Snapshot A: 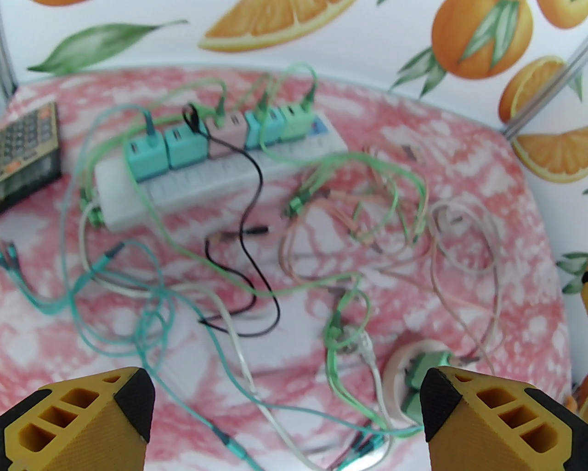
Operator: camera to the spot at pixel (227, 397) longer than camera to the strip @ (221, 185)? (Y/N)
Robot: N
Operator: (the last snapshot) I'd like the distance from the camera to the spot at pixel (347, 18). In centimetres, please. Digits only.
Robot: 39.8
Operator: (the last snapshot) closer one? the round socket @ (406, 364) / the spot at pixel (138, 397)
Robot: spot at pixel (138, 397)
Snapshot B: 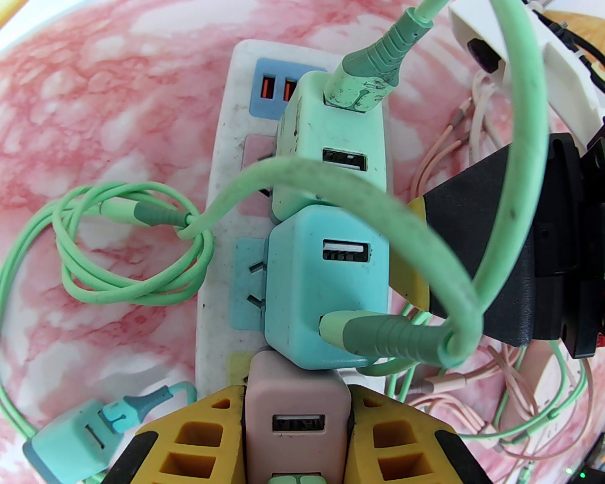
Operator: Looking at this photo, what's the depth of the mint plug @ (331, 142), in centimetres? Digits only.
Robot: 9.0
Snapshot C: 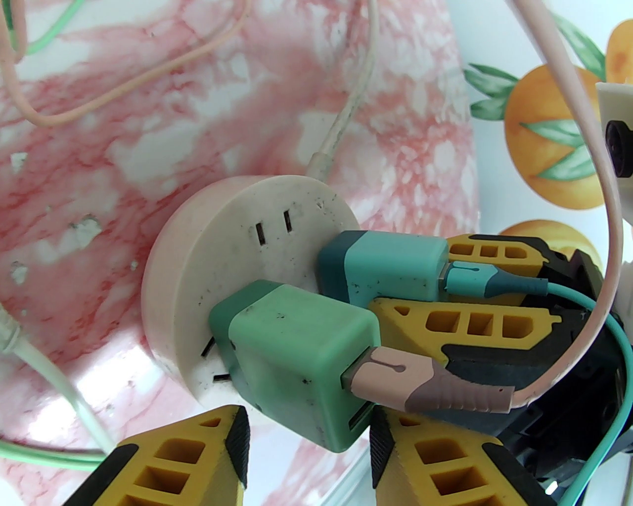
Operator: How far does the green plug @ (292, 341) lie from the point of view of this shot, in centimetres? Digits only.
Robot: 7.5
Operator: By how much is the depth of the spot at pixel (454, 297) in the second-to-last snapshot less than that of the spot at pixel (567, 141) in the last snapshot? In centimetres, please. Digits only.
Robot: 36.8
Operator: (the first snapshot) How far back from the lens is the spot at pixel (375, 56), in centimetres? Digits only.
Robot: 47.4
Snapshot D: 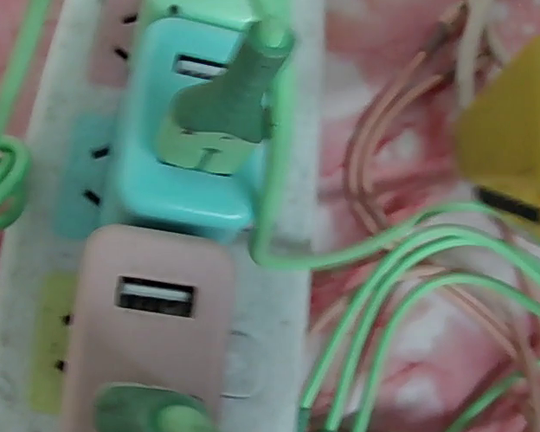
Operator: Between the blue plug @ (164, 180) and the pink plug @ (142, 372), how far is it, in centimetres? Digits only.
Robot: 3.3
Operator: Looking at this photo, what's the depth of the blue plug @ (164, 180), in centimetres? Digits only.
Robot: 9.9
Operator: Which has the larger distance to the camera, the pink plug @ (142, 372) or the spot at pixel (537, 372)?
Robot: spot at pixel (537, 372)
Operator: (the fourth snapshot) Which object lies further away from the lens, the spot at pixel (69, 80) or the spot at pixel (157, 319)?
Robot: spot at pixel (69, 80)
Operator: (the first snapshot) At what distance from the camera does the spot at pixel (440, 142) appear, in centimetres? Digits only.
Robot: 50.6
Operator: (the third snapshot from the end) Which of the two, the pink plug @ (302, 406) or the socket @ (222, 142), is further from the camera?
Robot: socket
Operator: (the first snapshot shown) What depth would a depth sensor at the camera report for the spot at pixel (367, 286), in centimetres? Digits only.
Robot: 34.5
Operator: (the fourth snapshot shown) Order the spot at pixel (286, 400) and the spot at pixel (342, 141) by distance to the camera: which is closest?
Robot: spot at pixel (286, 400)
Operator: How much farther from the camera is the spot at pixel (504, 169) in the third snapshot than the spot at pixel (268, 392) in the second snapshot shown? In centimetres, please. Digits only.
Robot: 45.1
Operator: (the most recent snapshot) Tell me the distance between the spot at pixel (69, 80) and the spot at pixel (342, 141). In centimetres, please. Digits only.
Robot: 9.4
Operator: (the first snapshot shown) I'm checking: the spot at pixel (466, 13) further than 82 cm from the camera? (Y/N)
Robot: N
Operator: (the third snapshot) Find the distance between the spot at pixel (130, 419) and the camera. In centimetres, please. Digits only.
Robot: 11.1
